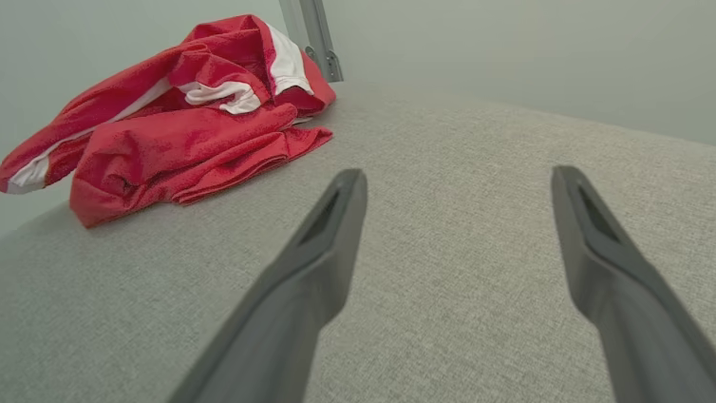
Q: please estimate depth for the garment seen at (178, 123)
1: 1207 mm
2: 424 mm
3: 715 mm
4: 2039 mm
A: 2: 424 mm
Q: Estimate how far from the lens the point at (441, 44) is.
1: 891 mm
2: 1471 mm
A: 1: 891 mm
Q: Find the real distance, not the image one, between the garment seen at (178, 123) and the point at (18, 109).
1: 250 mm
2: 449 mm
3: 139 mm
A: 2: 449 mm
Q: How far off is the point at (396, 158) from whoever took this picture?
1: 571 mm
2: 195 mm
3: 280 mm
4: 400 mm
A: 4: 400 mm
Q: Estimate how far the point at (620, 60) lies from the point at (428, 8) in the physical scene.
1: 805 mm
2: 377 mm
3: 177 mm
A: 2: 377 mm
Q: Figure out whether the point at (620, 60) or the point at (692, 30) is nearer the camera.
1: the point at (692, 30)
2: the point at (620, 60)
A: 1: the point at (692, 30)
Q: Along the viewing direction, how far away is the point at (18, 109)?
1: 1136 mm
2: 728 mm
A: 2: 728 mm
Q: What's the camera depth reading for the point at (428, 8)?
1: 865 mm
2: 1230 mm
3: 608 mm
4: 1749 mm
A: 1: 865 mm
